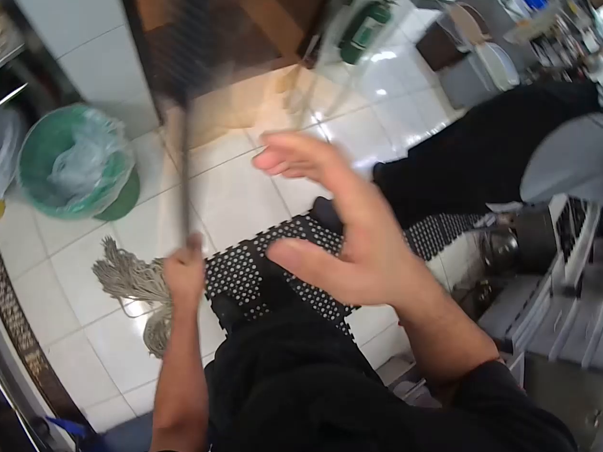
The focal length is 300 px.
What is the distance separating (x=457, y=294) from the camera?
1.762 m

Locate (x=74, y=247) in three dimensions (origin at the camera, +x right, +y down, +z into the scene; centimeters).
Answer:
(-106.7, 9.2, 109.4)

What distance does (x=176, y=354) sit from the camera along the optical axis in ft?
1.402

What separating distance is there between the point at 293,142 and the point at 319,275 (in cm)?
8.7

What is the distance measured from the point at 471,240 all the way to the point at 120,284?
7.073 feet

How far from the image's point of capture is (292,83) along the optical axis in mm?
1449

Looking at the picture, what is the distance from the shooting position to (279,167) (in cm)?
24.8

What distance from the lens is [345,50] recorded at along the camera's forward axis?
1.384 meters

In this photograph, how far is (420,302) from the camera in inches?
9.26

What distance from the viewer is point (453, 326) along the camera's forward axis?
26.1 centimetres

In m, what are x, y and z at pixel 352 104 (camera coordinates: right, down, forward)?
(0.322, -0.704, 1.610)

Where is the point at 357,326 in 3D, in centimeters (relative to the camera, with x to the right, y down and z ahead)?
(31.5, 53.0, 150.1)

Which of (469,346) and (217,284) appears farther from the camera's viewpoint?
(217,284)

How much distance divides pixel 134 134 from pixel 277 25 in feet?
3.605

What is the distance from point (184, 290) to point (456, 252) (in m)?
1.830

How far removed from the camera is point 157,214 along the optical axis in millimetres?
1295

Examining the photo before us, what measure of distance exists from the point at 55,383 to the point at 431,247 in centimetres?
236.2

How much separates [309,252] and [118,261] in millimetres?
1303

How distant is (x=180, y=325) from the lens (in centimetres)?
46.2
